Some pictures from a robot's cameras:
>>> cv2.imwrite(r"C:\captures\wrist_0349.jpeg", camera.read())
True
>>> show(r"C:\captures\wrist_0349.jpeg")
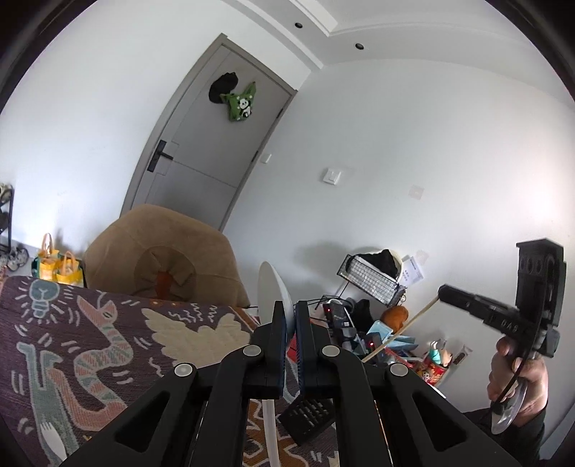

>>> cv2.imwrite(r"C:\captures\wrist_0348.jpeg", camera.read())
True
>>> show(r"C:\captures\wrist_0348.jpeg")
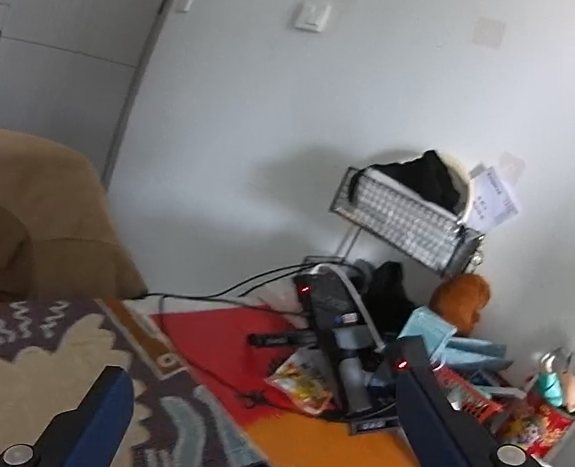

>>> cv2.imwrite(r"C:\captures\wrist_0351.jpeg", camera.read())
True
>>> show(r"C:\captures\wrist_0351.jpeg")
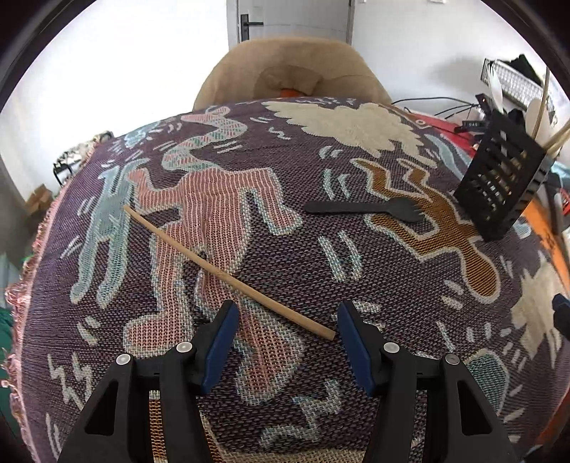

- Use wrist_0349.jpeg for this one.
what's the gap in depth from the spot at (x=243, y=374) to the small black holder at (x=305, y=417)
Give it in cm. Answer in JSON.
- {"result_cm": 20.8}
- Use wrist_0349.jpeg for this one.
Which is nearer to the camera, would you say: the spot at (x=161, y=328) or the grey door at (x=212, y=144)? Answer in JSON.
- {"result": "spot at (x=161, y=328)"}
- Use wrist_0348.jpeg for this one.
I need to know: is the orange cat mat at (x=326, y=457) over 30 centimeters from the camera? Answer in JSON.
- {"result": true}
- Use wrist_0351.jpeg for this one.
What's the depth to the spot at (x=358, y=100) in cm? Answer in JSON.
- {"result_cm": 38.1}
